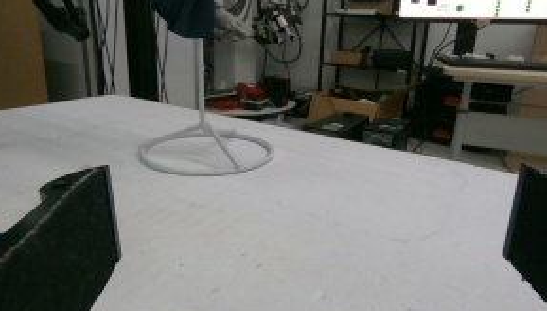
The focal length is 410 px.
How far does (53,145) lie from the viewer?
44.3cm

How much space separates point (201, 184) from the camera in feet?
1.152

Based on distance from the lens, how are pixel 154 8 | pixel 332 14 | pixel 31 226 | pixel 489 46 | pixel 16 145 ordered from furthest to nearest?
pixel 332 14 > pixel 489 46 > pixel 16 145 > pixel 154 8 > pixel 31 226

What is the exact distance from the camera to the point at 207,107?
9.628 ft

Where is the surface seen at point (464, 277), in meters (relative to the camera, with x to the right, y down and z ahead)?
(0.109, 0.070, 0.234)

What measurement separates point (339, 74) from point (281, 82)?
493 mm

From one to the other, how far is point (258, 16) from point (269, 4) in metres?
0.118

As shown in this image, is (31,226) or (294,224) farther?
(294,224)

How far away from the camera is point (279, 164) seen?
1.335 ft

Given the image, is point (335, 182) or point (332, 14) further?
point (332, 14)

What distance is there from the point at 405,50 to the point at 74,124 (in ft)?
9.764

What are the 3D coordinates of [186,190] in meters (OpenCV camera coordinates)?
(-0.072, 0.029, 0.338)

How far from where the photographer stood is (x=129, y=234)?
0.268 metres

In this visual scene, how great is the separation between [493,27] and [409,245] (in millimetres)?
2969

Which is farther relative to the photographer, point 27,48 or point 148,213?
point 27,48

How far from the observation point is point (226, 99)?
306.3 cm

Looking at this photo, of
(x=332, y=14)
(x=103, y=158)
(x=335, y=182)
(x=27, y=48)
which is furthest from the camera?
(x=332, y=14)

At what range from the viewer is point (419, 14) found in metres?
1.637

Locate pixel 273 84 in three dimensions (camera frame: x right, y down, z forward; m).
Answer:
(-0.002, -0.584, 3.414)

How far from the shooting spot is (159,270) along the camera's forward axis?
23.1 centimetres

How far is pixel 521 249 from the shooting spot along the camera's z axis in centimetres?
8.0

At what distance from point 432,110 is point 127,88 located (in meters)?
2.013

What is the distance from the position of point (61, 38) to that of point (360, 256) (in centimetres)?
240.5
